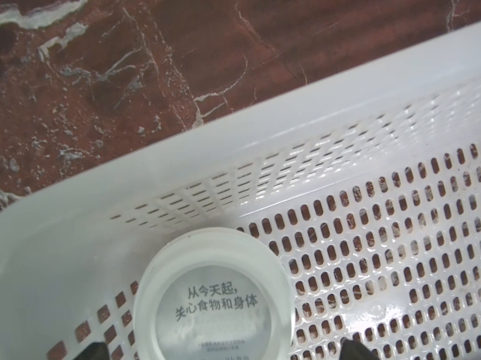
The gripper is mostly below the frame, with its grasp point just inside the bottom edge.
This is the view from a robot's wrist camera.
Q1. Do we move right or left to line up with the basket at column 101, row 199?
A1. Left, that's it.

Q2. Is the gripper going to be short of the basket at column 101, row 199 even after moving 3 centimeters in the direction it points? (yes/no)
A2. no

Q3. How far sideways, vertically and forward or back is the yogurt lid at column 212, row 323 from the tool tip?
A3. I'd say 0.4 centimeters left, 0.5 centimeters up and 0.7 centimeters forward.

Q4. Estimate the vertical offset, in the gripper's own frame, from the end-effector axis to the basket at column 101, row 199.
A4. 5.1 centimeters up in the wrist view.

